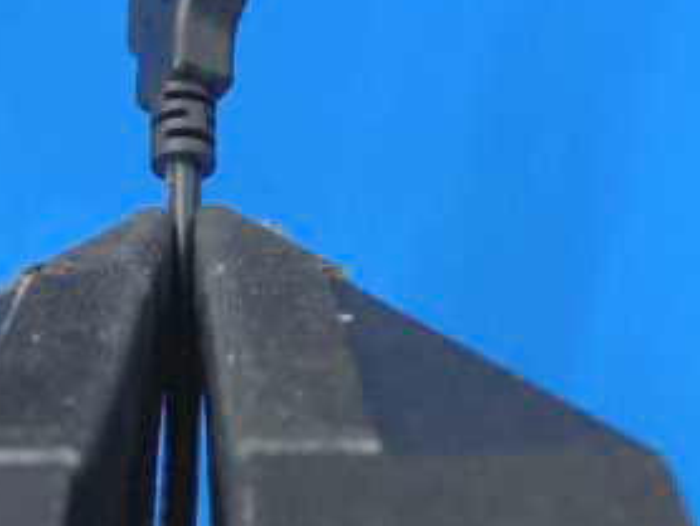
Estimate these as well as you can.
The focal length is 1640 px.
Tell me whether pixel [91, 348] is closer to the camera than pixel [278, 86]. Return a boolean.

true

Guess how far pixel [527, 66] is from the lens.

Judging by eye, pixel [527, 66] is 0.266m from the camera.

Pixel [623, 494] is less than 0.04m from camera, true? Return a boolean.

false

I'd like the distance from the camera to pixel [421, 270].

The depth at pixel [421, 270] is 0.248m.

